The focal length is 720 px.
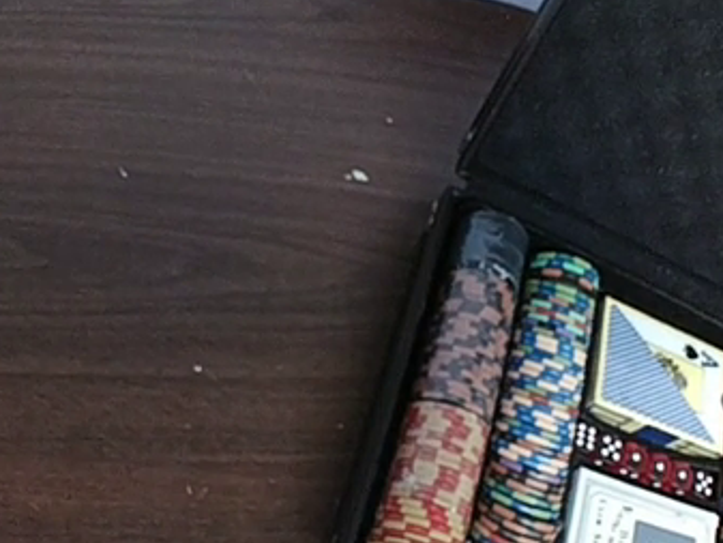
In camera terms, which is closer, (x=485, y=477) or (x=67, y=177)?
(x=485, y=477)

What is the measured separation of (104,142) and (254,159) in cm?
8.1

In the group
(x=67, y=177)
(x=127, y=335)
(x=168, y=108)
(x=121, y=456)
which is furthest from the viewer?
(x=168, y=108)

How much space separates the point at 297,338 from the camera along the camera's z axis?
0.343m

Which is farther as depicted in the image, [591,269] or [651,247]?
[651,247]

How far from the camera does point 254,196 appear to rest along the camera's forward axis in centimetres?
37.2

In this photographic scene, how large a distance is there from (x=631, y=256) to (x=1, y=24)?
386 mm

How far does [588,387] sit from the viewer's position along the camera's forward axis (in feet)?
1.148

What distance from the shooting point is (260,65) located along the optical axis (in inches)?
16.30

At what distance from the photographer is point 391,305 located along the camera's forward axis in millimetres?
366

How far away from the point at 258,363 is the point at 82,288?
91 mm

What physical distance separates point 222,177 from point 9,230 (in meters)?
0.113

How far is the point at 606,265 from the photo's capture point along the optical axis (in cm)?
37.2

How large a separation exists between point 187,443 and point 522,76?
0.232 m

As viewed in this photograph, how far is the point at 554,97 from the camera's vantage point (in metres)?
0.342

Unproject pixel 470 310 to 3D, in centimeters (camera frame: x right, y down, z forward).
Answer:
(5.0, 1.8, 32.6)

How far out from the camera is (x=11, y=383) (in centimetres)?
29.2

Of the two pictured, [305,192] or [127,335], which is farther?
[305,192]

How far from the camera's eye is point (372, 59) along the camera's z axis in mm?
442

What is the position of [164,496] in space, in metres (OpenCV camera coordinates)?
(-0.085, 0.095, 0.291)

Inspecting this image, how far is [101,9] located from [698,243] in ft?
1.233

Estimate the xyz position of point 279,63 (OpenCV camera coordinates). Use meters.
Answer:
(-0.049, -0.124, 0.418)

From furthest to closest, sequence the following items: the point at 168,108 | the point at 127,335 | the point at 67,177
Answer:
the point at 168,108, the point at 67,177, the point at 127,335
